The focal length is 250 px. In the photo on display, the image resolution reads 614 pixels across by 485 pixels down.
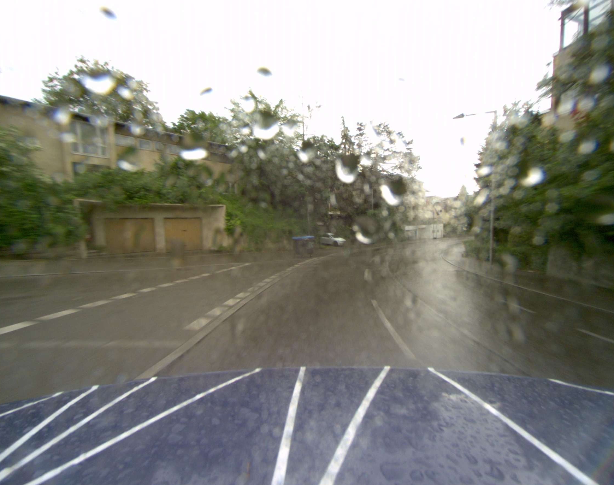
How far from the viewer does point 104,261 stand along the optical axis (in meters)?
11.8

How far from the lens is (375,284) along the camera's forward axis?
837cm

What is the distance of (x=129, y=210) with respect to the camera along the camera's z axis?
14.2 m

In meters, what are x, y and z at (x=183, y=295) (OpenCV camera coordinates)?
(-3.33, 1.42, 6.63)

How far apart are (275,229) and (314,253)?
4528mm

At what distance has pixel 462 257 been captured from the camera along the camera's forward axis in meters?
16.1

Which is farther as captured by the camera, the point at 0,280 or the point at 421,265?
the point at 421,265

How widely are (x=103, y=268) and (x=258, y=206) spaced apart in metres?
14.4

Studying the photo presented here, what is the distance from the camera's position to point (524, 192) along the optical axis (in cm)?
876

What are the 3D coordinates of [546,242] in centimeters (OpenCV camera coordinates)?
(910, 2, 960)

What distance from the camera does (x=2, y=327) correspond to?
159 inches

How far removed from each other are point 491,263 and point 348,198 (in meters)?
24.9

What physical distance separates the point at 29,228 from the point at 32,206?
0.97 meters

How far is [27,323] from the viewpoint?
4227mm

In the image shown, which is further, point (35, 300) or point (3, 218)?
point (3, 218)

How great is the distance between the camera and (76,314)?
15.7ft

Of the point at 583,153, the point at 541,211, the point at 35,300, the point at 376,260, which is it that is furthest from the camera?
the point at 376,260

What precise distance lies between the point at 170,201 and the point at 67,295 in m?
9.88

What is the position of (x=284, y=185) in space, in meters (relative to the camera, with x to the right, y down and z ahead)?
(-2.18, -5.48, 23.71)

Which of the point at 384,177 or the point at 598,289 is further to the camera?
the point at 384,177

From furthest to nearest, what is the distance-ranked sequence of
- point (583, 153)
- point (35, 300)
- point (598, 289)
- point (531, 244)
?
point (531, 244) → point (598, 289) → point (583, 153) → point (35, 300)

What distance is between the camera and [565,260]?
8675 mm

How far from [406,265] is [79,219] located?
1589cm
